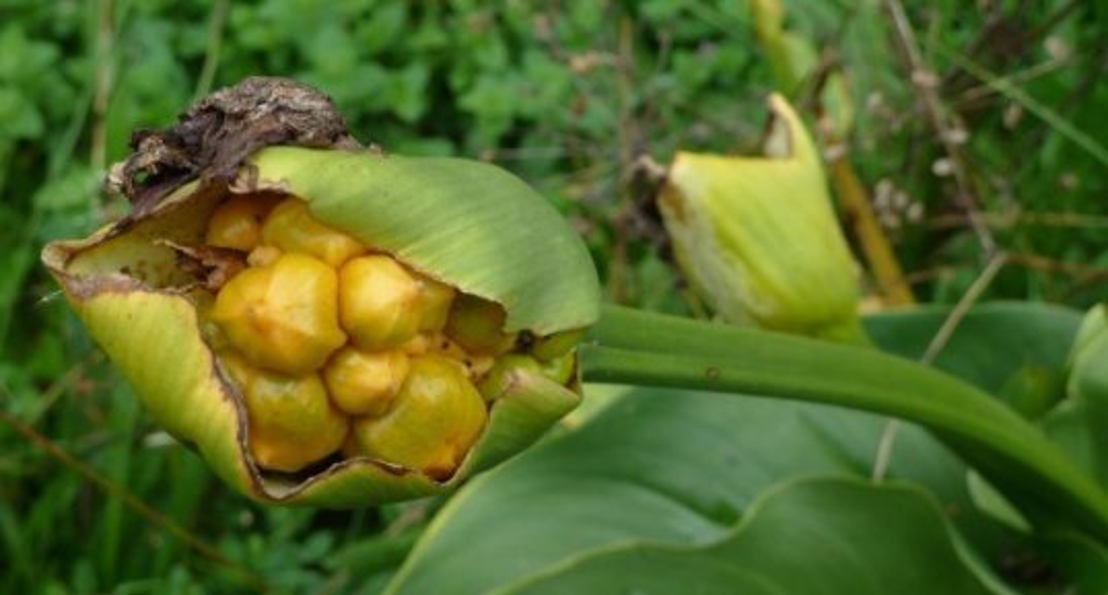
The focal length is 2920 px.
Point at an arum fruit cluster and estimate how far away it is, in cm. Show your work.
Position in the image: (332, 301)
Endpoints: (52, 243), (575, 371)
Size in pixels = sqrt((575 - 52)^2 + (371 - 243)^2) = 538 px
Real size: about 4.9 cm
Depth = focal length * real size / size in pixels = 2920 * 4.9 / 538 = 26.6 cm
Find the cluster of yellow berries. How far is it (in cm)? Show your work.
Position in the image: (355, 346)
Endpoints: (206, 239), (565, 383)
Size in pixels = sqrt((565 - 206)^2 + (383 - 239)^2) = 387 px
Real size: about 3.5 cm
Depth = focal length * real size / size in pixels = 2920 * 3.5 / 387 = 26.4 cm
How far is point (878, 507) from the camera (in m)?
0.371
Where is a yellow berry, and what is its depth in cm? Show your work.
Position in the image: (283, 313)
Endpoints: (213, 307), (336, 320)
Size in pixels = sqrt((336 - 213)^2 + (320 - 307)^2) = 124 px
Real size: about 1.1 cm
Depth = focal length * real size / size in pixels = 2920 * 1.1 / 124 = 25.9 cm
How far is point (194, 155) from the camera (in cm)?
26.7
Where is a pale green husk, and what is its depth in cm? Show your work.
Position in the image: (382, 215)
Endpoints: (89, 326), (592, 272)
Size in pixels = sqrt((592 - 89)^2 + (326 - 272)^2) = 506 px
Real size: about 4.6 cm
Depth = focal length * real size / size in pixels = 2920 * 4.6 / 506 = 26.5 cm
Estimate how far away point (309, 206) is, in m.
0.259
